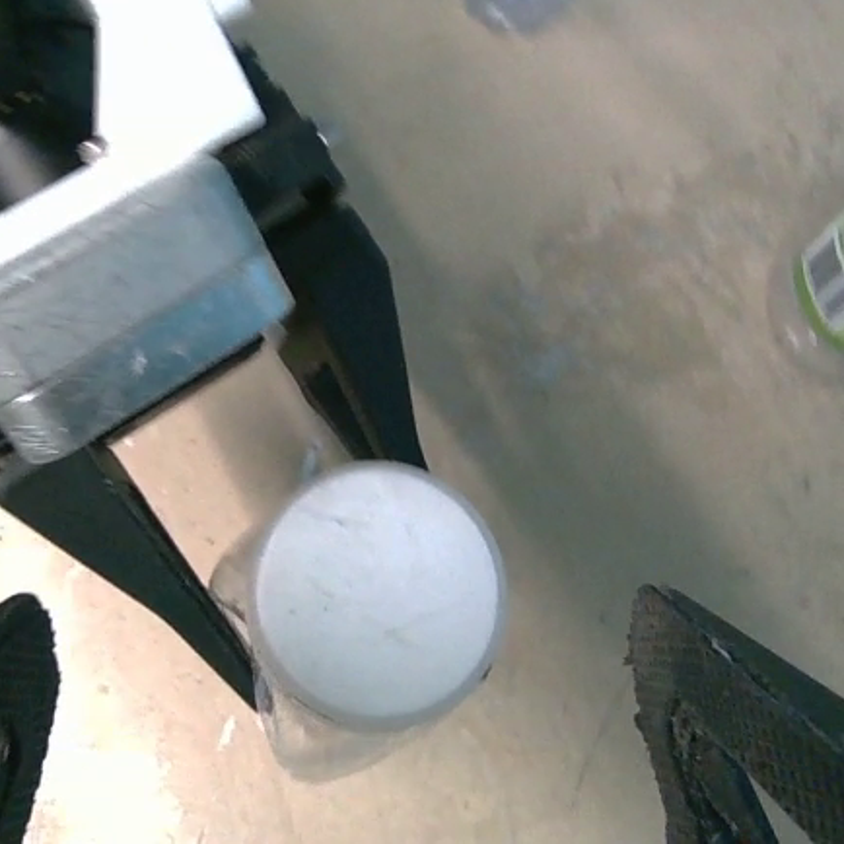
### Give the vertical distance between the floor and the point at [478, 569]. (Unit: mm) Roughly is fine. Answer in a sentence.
Measured up from the floor, the point at [478, 569] is at 163 millimetres.

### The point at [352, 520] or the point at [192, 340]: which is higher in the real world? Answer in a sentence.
Of the point at [352, 520] and the point at [192, 340], the point at [192, 340] is higher.

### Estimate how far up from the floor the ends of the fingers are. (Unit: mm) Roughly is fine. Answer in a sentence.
To bring its tips level with the floor, the hand must descend 181 millimetres.

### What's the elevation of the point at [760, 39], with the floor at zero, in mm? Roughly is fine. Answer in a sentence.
The point at [760, 39] is 0 millimetres above the floor.

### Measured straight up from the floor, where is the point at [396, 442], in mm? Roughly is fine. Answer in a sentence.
The point at [396, 442] is 114 millimetres above the floor.

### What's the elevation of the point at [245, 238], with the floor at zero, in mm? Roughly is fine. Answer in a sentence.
Measured up from the floor, the point at [245, 238] is at 197 millimetres.

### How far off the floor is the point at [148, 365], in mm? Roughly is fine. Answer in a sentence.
Relative to the floor, the height of the point at [148, 365] is 194 millimetres.

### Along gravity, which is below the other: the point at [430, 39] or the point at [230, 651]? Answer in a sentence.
Of the point at [430, 39] and the point at [230, 651], the point at [430, 39] is lower.

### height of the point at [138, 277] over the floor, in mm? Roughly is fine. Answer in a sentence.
Measured up from the floor, the point at [138, 277] is at 200 millimetres.

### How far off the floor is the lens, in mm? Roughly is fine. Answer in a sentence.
The lens's height over the floor is 282 millimetres.

